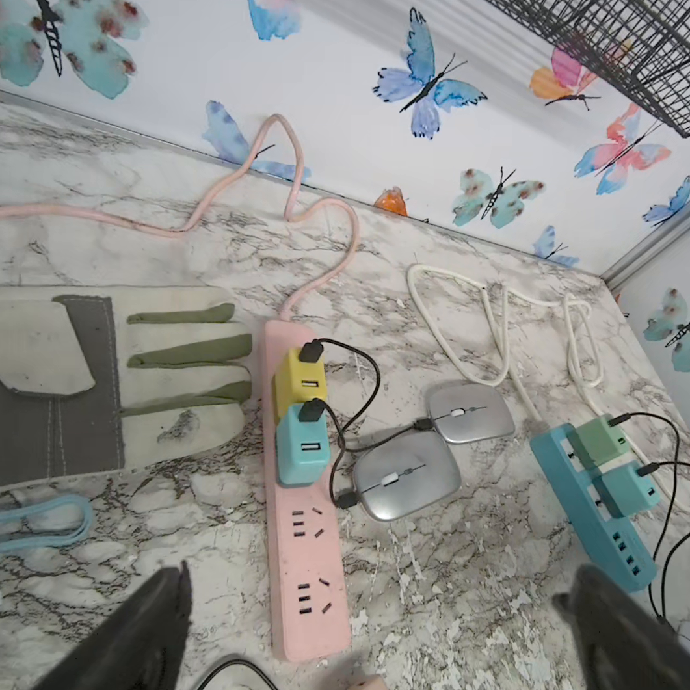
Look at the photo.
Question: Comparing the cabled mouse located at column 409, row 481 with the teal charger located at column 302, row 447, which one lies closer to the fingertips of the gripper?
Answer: teal charger

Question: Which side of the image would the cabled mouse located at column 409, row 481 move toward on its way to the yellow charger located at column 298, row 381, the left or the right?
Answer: left

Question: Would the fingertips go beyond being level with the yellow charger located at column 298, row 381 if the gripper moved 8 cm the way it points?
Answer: no

